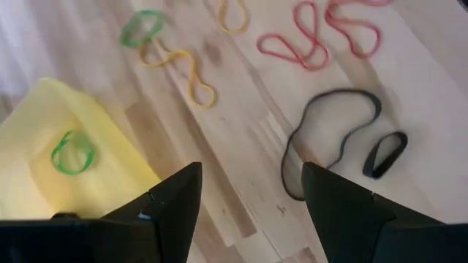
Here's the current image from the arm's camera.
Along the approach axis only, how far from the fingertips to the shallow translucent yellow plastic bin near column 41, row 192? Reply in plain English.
About 213 mm along the axis.
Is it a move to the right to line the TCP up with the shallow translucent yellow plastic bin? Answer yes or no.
No.
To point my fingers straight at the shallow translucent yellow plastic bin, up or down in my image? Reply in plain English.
Down, as the camera sees it.
